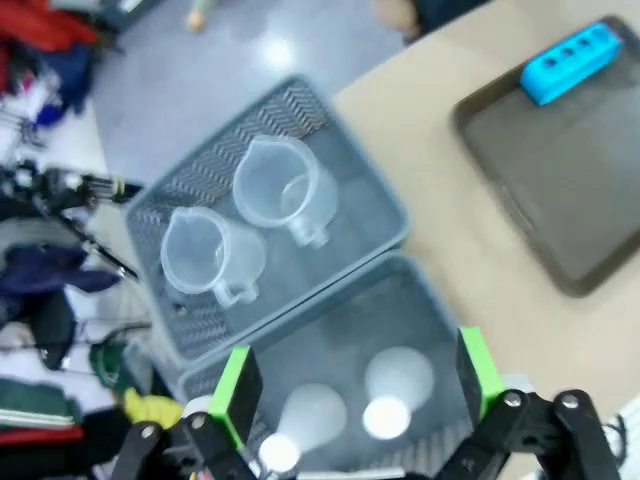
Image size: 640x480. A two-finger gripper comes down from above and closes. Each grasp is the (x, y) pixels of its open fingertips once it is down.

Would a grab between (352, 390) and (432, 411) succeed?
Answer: Yes

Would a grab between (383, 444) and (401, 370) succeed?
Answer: Yes

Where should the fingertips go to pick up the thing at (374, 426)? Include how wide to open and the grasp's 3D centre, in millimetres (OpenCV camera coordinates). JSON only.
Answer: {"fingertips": [[359, 399], [420, 416]], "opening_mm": 61, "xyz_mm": [66, 157, 322]}

